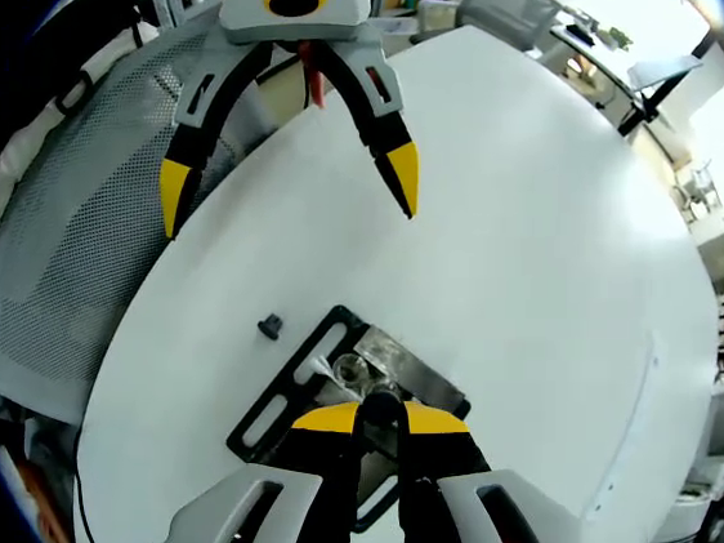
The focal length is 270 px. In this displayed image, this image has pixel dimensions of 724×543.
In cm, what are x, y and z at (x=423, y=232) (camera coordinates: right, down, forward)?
(5.4, -3.4, 23.6)

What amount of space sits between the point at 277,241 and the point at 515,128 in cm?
33.8

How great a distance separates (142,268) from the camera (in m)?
0.231

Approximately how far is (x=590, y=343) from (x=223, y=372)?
37.0 cm

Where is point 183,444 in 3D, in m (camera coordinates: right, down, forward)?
(-0.159, 0.150, 0.167)

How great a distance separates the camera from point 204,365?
0.190 metres

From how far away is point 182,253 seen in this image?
21.3 centimetres

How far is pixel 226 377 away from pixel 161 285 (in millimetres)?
105

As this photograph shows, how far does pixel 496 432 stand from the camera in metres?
0.191

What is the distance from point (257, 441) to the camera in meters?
0.175

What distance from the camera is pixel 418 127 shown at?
27.3 centimetres

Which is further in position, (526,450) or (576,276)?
(576,276)

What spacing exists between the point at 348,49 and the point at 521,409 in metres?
0.312

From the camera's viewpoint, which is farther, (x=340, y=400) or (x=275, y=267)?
(x=275, y=267)

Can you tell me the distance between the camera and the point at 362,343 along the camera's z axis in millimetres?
163

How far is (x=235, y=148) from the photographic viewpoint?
25.7 centimetres

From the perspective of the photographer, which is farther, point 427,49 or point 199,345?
point 427,49

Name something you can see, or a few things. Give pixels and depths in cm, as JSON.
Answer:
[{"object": "dark rubber stopper", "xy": [381, 401], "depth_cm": 11.9}]
